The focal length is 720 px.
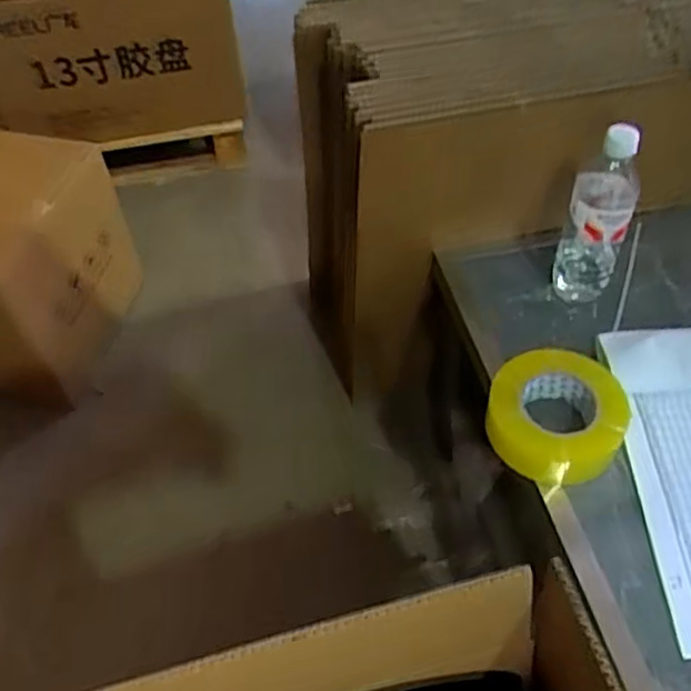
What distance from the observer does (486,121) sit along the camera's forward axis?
768 millimetres

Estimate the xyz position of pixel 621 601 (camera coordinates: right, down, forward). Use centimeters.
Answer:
(25.3, 23.5, 65.9)

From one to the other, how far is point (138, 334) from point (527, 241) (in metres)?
0.961

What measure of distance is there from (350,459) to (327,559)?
0.174 meters

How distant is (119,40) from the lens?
1507 millimetres

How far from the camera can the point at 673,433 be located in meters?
0.756

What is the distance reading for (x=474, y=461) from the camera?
1064 mm

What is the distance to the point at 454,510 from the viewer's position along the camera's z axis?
1179mm

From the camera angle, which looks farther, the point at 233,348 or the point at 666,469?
the point at 233,348

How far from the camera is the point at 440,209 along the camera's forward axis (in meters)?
0.914

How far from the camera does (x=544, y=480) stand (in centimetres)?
73.6

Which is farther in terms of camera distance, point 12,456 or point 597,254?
point 12,456

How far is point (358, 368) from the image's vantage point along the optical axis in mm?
1262

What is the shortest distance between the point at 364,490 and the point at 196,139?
37.56 inches

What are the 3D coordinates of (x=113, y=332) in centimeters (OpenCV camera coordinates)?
(-43.8, -2.4, 136.0)

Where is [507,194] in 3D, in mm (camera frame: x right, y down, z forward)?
(198, -184, 882)

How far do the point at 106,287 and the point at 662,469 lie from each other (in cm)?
101.0

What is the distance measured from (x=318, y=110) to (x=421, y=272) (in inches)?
11.28

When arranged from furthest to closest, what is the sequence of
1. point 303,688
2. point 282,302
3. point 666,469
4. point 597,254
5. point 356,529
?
point 282,302 → point 356,529 → point 597,254 → point 666,469 → point 303,688

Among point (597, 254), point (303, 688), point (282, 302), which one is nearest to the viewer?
point (303, 688)

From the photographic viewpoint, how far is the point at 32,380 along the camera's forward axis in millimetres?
1258

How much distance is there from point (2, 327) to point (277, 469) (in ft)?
1.709

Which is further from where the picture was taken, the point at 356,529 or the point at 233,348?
the point at 233,348
